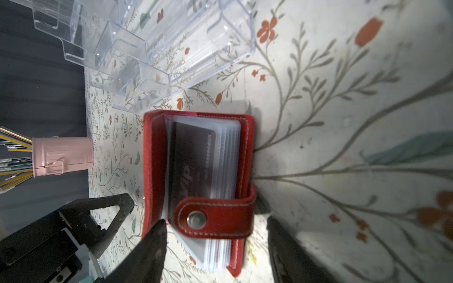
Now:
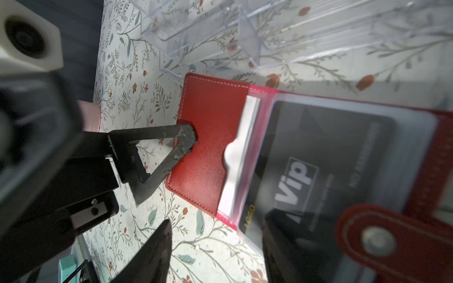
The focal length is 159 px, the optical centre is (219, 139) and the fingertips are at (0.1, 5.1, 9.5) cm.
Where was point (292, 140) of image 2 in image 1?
[182, 150]
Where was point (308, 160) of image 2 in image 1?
[189, 163]
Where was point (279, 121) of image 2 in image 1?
[176, 138]
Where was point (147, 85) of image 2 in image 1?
[117, 116]
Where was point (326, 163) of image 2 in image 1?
[196, 164]
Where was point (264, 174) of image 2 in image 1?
[173, 178]
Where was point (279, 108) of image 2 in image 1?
[175, 128]
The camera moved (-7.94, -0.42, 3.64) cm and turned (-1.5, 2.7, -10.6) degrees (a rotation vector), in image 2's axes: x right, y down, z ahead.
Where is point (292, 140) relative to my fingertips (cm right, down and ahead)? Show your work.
In image 1: (182, 150)
Lens distortion: small
Corrected for the turn = (182, 150) rotated by (1.5, -2.7, 10.6) degrees = (173, 138)
Disparity in x = 173 - 292 = -119 px
Pixels from centre = 173 - 219 = -46 px
Depth = (focal length * move right - pixels from centre * move ahead) / disparity = (159 * (-7.94) - (-46) * 3.64) / (-119) = (-1262.46 - (-167.44)) / (-119) = -1095.02 / (-119) = 9.2 cm
Right of the camera = (x - centre x) * depth / focal length = (292 - 219) * 9.2 / 159 = 4.2 cm
Down from the camera = (y - centre y) * depth / focal length = (140 - 139) * 9.2 / 159 = 0.1 cm
From the fingertips = (right, down, depth) - fingertips = (4.2, 0.1, 9.2) - (0.1, 5.1, 9.5) = (4.1, -5.0, -0.3) cm
Between the fingers? no
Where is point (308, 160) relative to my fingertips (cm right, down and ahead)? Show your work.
In image 1: (189, 163)
Lens distortion: small
Corrected for the turn = (189, 163) rotated by (1.5, -2.7, 10.6) degrees = (178, 152)
Disparity in x = 178 - 308 = -130 px
Pixels from centre = 178 - 219 = -41 px
Depth = (focal length * move right - pixels from centre * move ahead) / disparity = (159 * (-7.94) - (-41) * 3.64) / (-130) = (-1262.46 - (-149.24)) / (-130) = -1113.22 / (-130) = 8.6 cm
Right of the camera = (x - centre x) * depth / focal length = (308 - 219) * 8.6 / 159 = 4.8 cm
Down from the camera = (y - centre y) * depth / focal length = (160 - 139) * 8.6 / 159 = 1.1 cm
From the fingertips = (right, down, depth) - fingertips = (4.8, 1.1, 8.6) - (0.1, 5.1, 9.5) = (4.7, -4.0, -0.9) cm
Between the fingers? no
